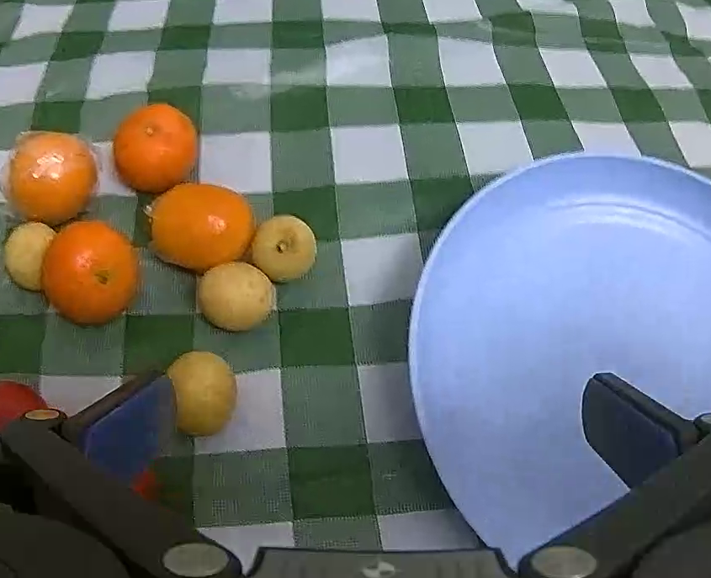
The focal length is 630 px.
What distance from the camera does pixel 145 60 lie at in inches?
11.85

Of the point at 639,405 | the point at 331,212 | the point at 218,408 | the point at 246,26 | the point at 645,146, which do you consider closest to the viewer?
the point at 639,405

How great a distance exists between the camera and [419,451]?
8.66 inches

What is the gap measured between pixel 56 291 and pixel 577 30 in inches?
12.57

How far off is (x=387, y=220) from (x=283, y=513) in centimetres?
13.2

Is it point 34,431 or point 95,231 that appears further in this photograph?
point 95,231

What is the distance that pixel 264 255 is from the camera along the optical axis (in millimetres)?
242

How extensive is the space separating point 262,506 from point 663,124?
280 mm

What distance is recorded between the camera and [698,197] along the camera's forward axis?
0.260 m

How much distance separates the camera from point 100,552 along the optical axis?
0.061 metres

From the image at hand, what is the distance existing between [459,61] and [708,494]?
0.950 feet

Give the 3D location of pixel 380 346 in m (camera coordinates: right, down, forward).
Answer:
(0.010, 0.022, 0.244)

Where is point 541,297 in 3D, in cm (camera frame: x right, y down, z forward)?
(7.6, 0.4, 24.9)

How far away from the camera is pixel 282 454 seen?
0.215m

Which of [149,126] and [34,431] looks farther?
[149,126]

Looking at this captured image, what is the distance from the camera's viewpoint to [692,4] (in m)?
0.368

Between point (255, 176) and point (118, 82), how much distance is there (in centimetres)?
9.4

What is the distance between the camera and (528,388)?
0.231 m

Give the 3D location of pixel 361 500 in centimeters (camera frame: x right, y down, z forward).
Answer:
(0.2, 7.3, 20.8)

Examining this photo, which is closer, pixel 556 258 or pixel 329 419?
pixel 329 419

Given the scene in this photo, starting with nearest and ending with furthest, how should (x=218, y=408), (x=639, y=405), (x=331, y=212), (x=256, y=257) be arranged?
1. (x=639, y=405)
2. (x=218, y=408)
3. (x=256, y=257)
4. (x=331, y=212)

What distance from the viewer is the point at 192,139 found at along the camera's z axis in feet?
0.860

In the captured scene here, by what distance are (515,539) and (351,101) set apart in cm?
21.4
